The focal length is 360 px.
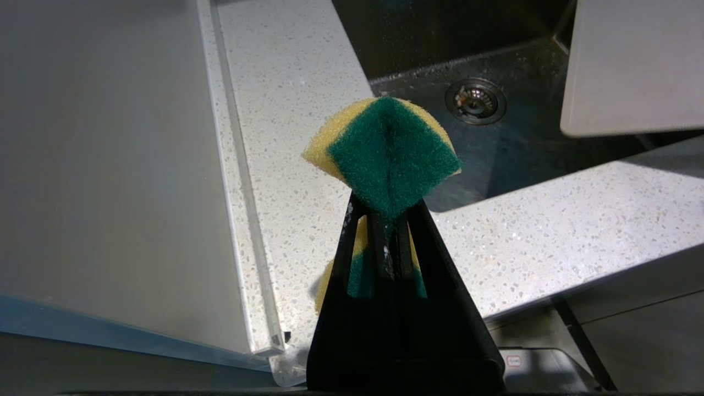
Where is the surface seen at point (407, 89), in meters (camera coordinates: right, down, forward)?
(0.110, -0.230, 0.712)

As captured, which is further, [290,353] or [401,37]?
[401,37]

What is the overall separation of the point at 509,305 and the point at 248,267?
0.728 feet

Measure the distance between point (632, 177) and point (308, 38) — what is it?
1.318ft

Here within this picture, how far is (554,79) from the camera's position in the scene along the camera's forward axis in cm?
71.8

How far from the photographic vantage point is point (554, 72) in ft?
2.376

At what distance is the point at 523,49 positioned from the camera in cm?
74.8

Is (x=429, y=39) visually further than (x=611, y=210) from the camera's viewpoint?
Yes

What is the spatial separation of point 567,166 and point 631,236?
0.338 m

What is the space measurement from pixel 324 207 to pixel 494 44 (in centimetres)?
59.4

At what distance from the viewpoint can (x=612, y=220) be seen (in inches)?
12.85

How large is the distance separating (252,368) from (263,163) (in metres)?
0.199

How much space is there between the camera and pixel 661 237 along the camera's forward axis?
31.7cm

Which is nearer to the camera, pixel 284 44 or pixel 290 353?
pixel 290 353

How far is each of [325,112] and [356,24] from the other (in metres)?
0.293

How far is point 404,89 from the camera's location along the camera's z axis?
71.2cm

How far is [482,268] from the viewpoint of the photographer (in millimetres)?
311

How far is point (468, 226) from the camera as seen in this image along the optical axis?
13.01 inches

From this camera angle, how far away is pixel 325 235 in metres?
0.331

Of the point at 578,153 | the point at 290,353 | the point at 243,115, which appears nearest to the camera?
the point at 290,353

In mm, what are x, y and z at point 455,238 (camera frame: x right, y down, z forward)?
(94, 32, 325)

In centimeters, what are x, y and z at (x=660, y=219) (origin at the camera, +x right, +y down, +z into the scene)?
(28.5, 1.4, 32.5)

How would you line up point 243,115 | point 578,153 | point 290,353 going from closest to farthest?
point 290,353, point 243,115, point 578,153
